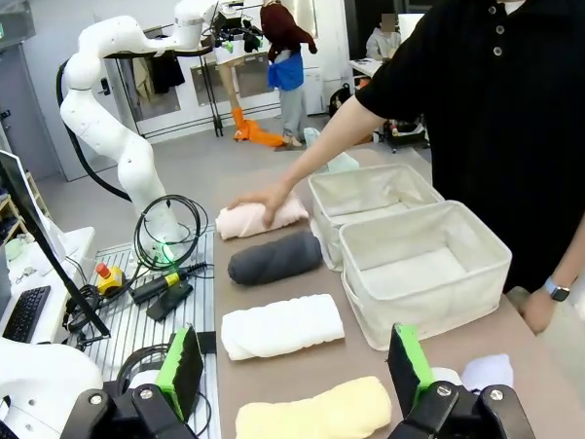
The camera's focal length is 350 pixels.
(1) Of the two, point (525,367) and point (152,13), which is closest to the camera? Answer in a sentence.
Solution: Between point (525,367) and point (152,13), the one closer to the camera is point (525,367).
(2) Of the two, point (1,295) and point (259,342), which is closest to the camera? Answer in a sentence.
Solution: Between point (1,295) and point (259,342), the one closer to the camera is point (259,342).
(3) Could you estimate how far point (217,110) is from the camera? Answer in a sentence.
Solution: The picture puts point (217,110) at a depth of 4.27 m.
(4) Calculate the distance from point (265,145) to point (305,128). Answer in a sentence.
Solution: The 3D distance between point (265,145) and point (305,128) comes to 0.49 m.
(5) Tell me the distance from the camera to point (265,145). Answer in a sentence.
Solution: The depth of point (265,145) is 3.77 m.
(6) How far from the camera would you say point (305,128) is? Answer in a sentence.
Solution: In camera coordinates, point (305,128) has a depth of 3.86 m.
